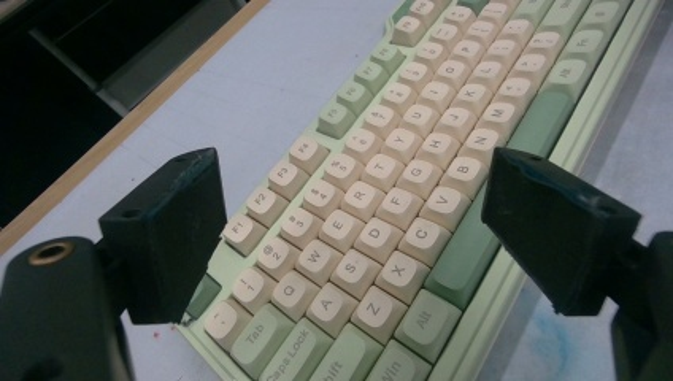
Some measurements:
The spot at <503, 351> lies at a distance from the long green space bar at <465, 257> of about 0.04 meters.
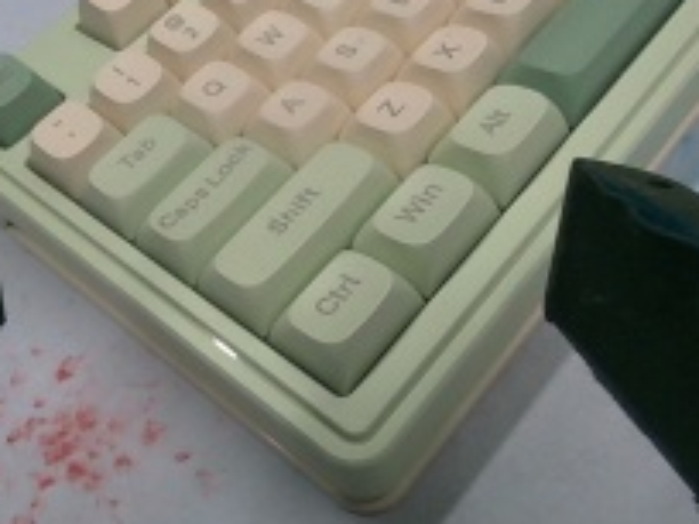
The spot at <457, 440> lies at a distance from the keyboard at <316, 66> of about 0.08 meters.
